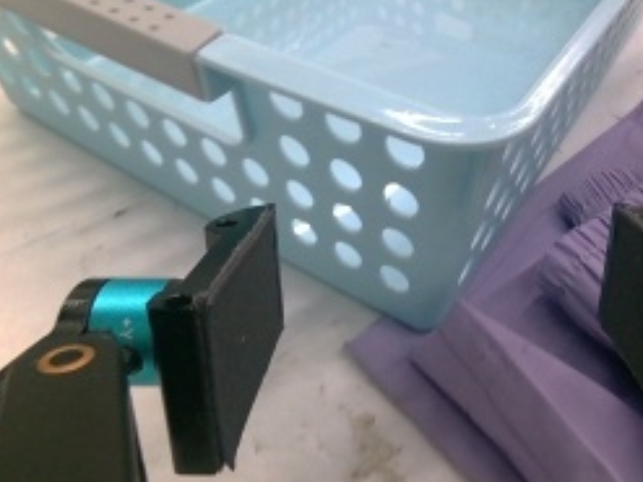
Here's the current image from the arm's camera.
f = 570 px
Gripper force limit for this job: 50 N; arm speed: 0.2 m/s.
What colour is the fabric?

Purple

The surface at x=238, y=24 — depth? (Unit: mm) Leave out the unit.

287

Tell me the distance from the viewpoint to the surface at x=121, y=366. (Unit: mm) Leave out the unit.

68

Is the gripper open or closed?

Open

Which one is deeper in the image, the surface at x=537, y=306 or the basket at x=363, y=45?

basket at x=363, y=45

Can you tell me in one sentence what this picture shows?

A gripper with black fingers is in front of a light blue plastic basket with holes in its sides, with folded purple fabric beside it on a pale surface.

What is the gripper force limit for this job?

The gripper force limit is 50 N.

